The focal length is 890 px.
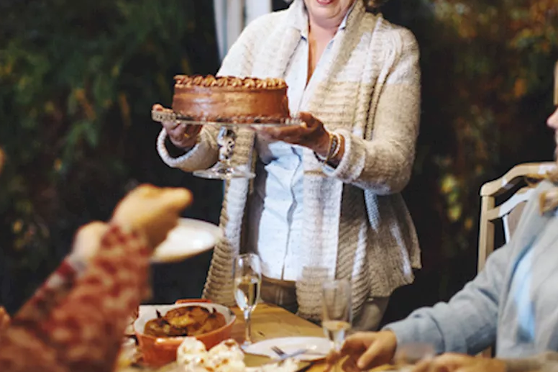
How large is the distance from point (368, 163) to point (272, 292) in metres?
0.53

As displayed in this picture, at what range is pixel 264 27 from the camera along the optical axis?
2.90m

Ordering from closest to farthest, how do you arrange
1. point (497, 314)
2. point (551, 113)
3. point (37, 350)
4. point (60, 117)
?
point (37, 350) < point (497, 314) < point (551, 113) < point (60, 117)

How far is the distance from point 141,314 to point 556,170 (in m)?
1.04

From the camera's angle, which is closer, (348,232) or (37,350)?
(37,350)

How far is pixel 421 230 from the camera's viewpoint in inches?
124

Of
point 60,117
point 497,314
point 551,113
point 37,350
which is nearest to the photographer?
point 37,350

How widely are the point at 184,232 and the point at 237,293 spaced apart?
1.19 ft

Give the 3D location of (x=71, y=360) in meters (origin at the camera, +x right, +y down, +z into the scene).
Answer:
(-0.26, 0.22, 1.15)

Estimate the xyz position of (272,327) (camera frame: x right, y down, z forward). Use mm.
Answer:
(-17, 345, 2199)

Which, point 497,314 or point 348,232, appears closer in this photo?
point 497,314

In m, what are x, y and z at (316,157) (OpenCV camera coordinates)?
(0.11, -0.08, 2.58)

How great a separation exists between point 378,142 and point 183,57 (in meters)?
1.45

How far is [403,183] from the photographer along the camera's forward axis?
2.64 metres

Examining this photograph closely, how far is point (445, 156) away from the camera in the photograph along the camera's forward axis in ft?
10.0

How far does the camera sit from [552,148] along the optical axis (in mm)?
2603

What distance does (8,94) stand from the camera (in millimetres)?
3635

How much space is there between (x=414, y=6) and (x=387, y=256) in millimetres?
872

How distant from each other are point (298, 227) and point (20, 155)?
154 centimetres

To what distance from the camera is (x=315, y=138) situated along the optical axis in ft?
8.01

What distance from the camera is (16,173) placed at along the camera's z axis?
146 inches

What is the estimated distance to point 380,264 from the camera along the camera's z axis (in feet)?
9.08

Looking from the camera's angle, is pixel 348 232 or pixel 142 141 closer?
pixel 348 232
